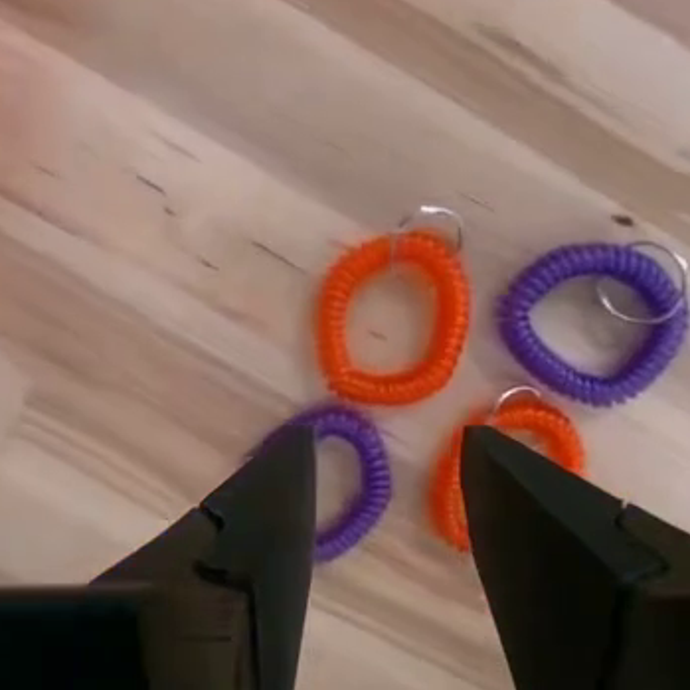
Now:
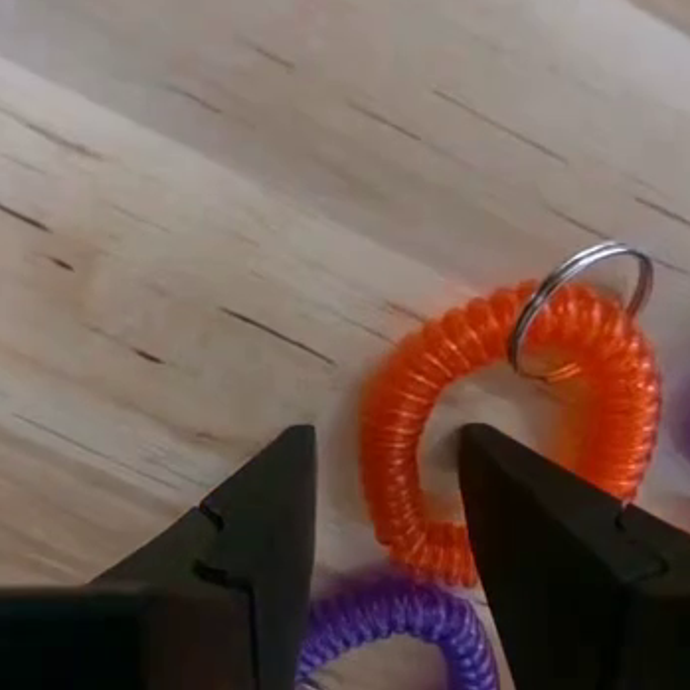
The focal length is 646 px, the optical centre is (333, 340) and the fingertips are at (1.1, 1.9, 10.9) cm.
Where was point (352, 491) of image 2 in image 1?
[310, 348]
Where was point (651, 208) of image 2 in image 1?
[466, 198]
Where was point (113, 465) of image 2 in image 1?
[182, 328]
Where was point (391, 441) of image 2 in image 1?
[330, 320]
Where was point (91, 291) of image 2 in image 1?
[184, 228]
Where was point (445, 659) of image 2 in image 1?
[359, 454]
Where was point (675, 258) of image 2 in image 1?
[477, 223]
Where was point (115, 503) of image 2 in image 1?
[180, 353]
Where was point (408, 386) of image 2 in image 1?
[339, 288]
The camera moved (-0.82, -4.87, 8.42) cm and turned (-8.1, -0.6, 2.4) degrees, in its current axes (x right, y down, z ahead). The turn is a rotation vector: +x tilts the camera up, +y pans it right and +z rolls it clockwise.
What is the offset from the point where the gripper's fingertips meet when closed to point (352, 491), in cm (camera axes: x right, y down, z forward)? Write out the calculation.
In image 1: (310, 348)
Lens distortion: small
Without the rotation = (310, 348) rotated by (8.1, 0.6, -2.4) degrees = (315, 257)
Parallax in y = 257 - 491 = -234 px
Pixels from centre = 257 - 340 = -83 px
Depth = (focal length × move down - pixels from centre × move ahead) / parallax = (646 × (-4.87) - (-83) × 8.42) / (-234) = (-3146.02 - (-698.86)) / (-234) = -2447.16 / (-234) = 10.5 cm
Right of the camera = (x - centre x) × depth / focal length = (352 - 333) × 10.5 / 646 = 0.3 cm
Down from the camera = (y - centre y) × depth / focal length = (491 - 340) × 10.5 / 646 = 2.5 cm
Offset = (right, down, depth) - fingertips = (0.3, 2.5, 10.5) - (1.1, 1.9, 10.9) = (-0.8, 0.6, -0.4) cm
If I closed now, would that point be between the fingertips? yes
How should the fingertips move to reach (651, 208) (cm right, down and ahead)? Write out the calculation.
In image 1: (466, 198)
Lens distortion: small
Without the rotation = (466, 198) rotated by (8.1, 0.6, -2.4) degrees = (471, 92)
Parallax in x = 471 - 651 = -180 px
Pixels from centre = 471 - 333 = 138 px
Depth = (focal length × move right - pixels from centre × move ahead) / parallax = (646 × (-0.82) - 138 × 8.42) / (-180) = (-529.72 - 1161.96) / (-180) = -1691.68 / (-180) = 9.4 cm
Right of the camera = (x - centre x) × depth / focal length = (651 - 333) × 9.4 / 646 = 4.6 cm
Down from the camera = (y - centre y) × depth / focal length = (208 - 340) × 9.4 / 646 = -1.9 cm
Offset = (right, down, depth) - fingertips = (4.6, -1.9, 9.4) - (1.1, 1.9, 10.9) = (3.5, -3.8, -1.5) cm
If I closed now, would that point be between the fingertips? no
